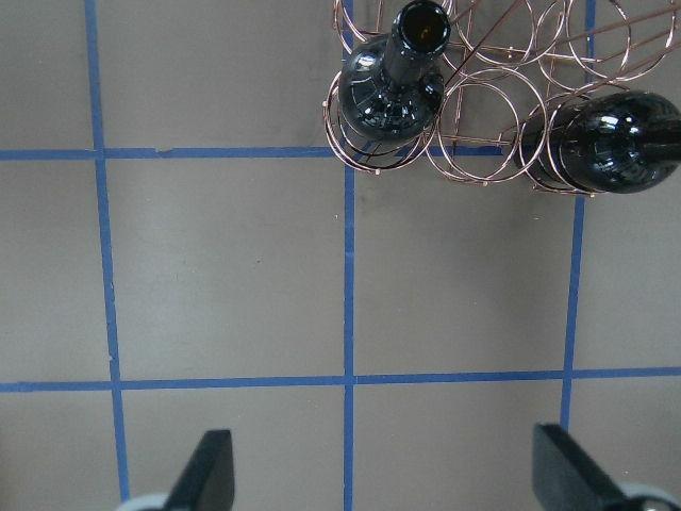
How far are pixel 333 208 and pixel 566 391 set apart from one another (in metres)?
0.324

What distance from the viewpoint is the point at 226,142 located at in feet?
1.586

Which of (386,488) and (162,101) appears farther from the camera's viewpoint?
(386,488)

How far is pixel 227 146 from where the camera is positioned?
0.484m

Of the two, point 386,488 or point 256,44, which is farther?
point 386,488

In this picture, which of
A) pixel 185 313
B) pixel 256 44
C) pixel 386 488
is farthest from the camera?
pixel 386 488

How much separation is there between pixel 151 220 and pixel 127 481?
0.945ft

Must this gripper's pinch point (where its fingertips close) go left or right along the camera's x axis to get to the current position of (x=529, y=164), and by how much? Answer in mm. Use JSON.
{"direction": "right", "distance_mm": 136}

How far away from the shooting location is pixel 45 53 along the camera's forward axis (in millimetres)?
464

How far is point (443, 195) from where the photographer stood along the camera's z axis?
50.0cm

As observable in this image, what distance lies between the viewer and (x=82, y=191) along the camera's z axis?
0.485 metres

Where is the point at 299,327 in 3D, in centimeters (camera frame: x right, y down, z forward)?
(-4.9, 7.8, 51.5)

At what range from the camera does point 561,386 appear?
537 mm

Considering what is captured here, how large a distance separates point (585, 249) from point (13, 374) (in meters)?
0.612

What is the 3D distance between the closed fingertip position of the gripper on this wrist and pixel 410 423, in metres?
0.402

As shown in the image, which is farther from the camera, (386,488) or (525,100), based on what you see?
(386,488)

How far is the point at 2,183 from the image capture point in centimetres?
48.0

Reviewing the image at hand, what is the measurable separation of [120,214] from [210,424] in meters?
0.239

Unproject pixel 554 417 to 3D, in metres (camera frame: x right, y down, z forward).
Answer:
(0.230, 0.183, 0.542)

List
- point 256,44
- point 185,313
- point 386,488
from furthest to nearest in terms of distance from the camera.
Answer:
point 386,488
point 185,313
point 256,44

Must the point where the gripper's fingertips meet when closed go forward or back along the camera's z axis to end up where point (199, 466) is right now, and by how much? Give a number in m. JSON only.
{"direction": "back", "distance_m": 0.039}

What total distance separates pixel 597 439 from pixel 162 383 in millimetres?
481

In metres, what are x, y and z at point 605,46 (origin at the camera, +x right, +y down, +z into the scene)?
(0.257, -0.204, 0.485)

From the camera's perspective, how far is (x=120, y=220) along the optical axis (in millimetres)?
491

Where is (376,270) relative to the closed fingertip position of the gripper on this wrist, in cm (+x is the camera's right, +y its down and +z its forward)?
(2.0, -4.1, 34.9)

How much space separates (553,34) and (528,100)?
6.7cm

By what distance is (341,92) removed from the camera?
33.3cm
